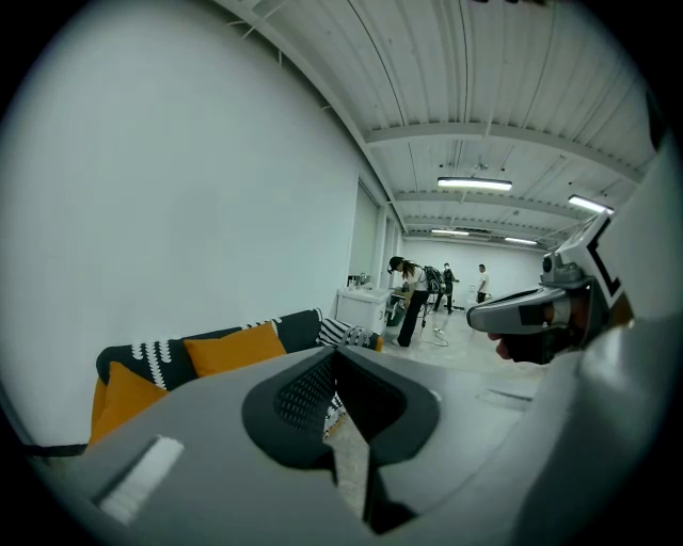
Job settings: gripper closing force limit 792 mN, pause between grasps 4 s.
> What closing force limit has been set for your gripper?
792 mN
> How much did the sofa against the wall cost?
I can't tell from a photo.
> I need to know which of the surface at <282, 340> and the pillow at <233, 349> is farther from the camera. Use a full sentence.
Of the surface at <282, 340> and the pillow at <233, 349>, the more remote from the camera is the surface at <282, 340>.
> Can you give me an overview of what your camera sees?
I see a large, bright room with white walls and a beamed ceiling, with a cushioned sofa along the wall on the left. A few people are standing further back, one of them leaning over near a white cabinet. My dark gripper fingers are in the foreground, and another gripper-like device is held at the right.
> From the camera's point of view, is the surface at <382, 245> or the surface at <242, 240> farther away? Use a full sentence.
Ranking the surface at <242, 240> and the surface at <382, 245> by depth, the farther comes out as the surface at <382, 245>.
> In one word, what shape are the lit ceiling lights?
Rectangular
